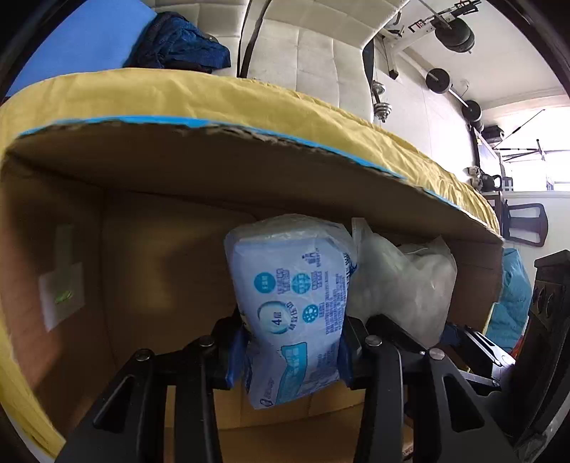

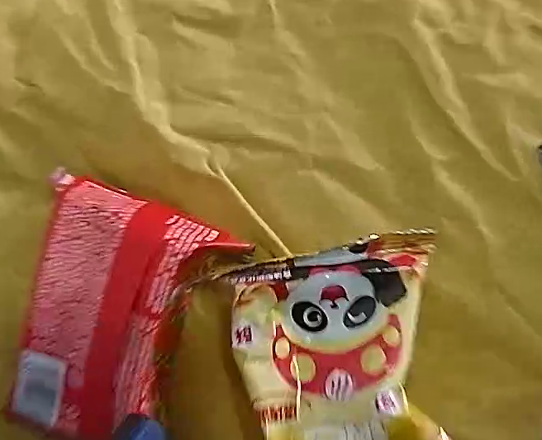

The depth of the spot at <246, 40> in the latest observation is 20.8 cm.
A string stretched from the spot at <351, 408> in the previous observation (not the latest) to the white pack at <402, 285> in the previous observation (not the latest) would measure 21.7 cm.
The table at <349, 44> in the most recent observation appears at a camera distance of 21.1 cm.
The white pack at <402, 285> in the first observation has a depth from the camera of 12.1 cm.
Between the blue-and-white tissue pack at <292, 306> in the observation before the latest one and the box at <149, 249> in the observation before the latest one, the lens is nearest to the blue-and-white tissue pack.
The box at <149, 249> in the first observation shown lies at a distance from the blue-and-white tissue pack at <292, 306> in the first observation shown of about 11.5 cm.
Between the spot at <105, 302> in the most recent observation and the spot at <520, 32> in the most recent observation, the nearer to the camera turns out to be the spot at <105, 302> in the most recent observation.
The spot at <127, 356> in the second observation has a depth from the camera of 18.0 cm.
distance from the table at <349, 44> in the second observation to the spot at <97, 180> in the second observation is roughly 12.0 cm
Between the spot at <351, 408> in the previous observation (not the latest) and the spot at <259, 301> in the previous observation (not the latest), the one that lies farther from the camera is the spot at <351, 408> in the previous observation (not the latest).
